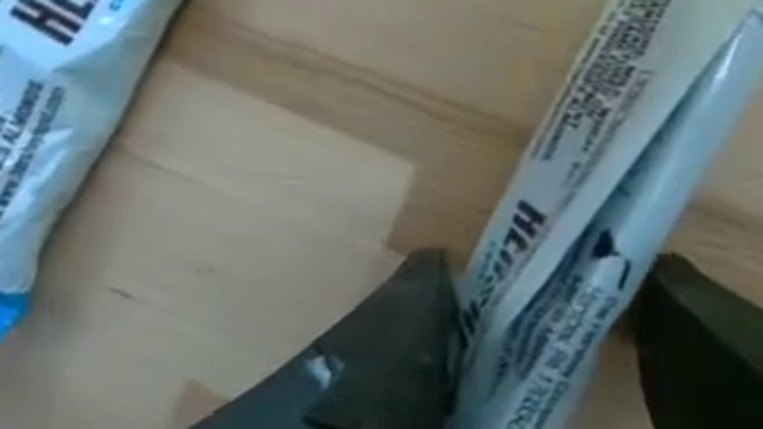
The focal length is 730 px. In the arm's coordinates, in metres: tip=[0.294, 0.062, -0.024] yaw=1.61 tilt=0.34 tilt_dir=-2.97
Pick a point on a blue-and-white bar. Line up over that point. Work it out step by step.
Blue-and-white bar: at (23, 39)
Going straight down, the gripper lands at: (558, 293)
Error right in the image ≈ -0.067 m
Error up in the image ≈ 0.035 m
Image right, in the arm's axes = (cos(yaw), sin(yaw)) = (cos(1.61), sin(1.61)) = (-0.039, 0.999)
Image up, in the arm's axes = (-sin(yaw), cos(yaw)) = (-0.999, -0.039)
Move = error right × image right + error up × image up = -0.067 × (-0.039, 0.999) + 0.035 × (-0.999, -0.039) = (-0.032, -0.068) m
Target = tip + move = (0.294, 0.062) + (-0.032, -0.068) = (0.262, -0.006) m
Length of the move = √((-0.032)² + (-0.068)²) = 0.075 m
Lined up to begin with (within 0.02 m)? 0.075 ≥ 0.02, so no
